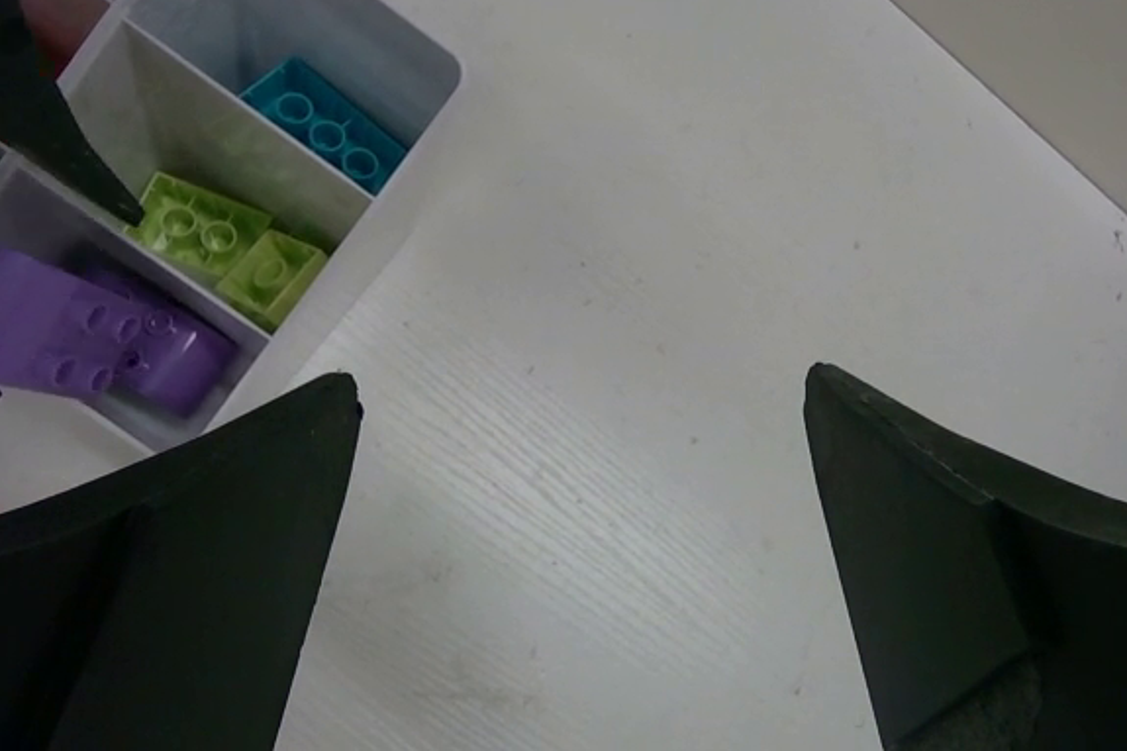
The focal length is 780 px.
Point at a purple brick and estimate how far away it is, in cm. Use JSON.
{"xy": [57, 334], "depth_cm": 21.6}
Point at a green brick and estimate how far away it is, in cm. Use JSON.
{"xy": [279, 269], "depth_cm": 29.6}
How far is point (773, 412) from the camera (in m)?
0.393
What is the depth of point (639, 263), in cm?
39.3
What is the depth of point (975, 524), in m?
0.081
